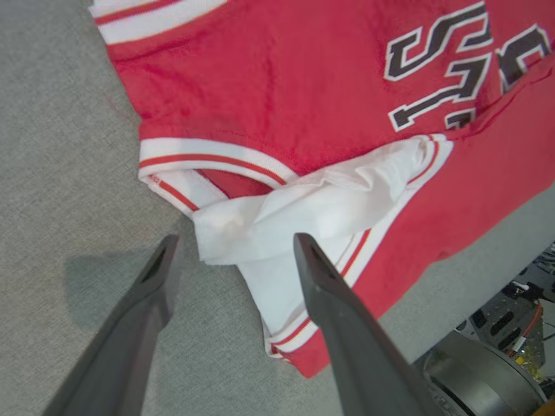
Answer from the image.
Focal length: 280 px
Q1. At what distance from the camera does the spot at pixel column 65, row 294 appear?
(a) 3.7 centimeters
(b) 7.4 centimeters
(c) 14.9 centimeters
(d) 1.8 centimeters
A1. c

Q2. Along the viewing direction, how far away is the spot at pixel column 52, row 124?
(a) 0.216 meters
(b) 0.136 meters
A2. b

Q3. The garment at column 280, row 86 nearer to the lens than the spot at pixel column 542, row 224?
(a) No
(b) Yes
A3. b

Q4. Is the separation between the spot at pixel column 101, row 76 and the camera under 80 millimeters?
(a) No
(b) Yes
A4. a

